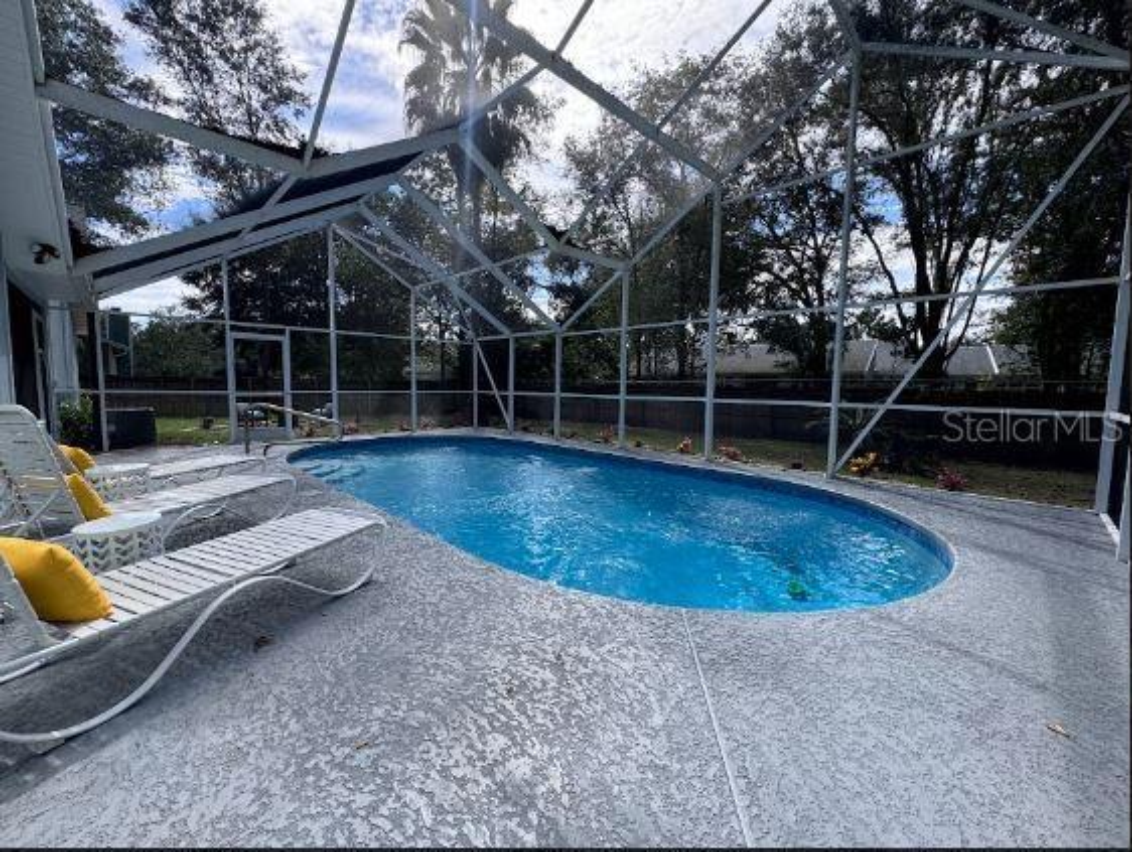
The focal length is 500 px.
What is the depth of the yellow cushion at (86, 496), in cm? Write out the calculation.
Edge pixels: (68, 473), (101, 518)
Physical size ≈ 35.7 cm
Size in the image = √((101 − 68)² + (518 − 473)²) = 56 px
Depth = focal length × physical size ÷ size in the image = 500 × 35.7 ÷ 56 = 318.8 cm
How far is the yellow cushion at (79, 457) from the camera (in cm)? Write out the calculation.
Edge pixels: (59, 444), (87, 471)
Physical size ≈ 33.0 cm
Size in the image = √((87 − 59)² + (471 − 444)²) = 39 px
Depth = focal length × physical size ÷ size in the image = 500 × 33.0 ÷ 39 = 423.1 cm
